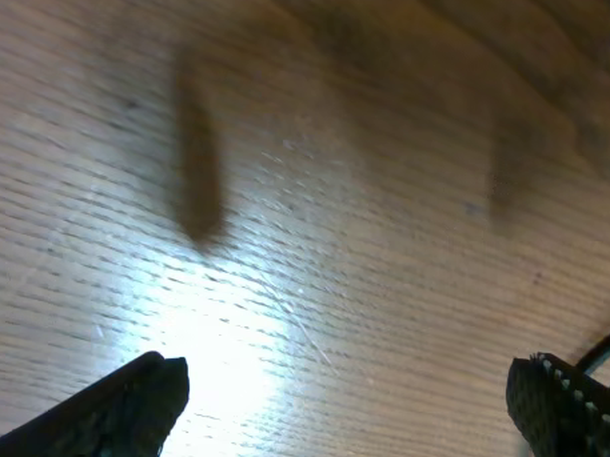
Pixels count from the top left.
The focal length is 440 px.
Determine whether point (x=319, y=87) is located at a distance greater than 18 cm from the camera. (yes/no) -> no
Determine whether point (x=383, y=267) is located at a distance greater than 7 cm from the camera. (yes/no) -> yes
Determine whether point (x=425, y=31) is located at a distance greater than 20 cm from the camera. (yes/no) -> no
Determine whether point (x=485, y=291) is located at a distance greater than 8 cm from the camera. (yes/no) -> yes
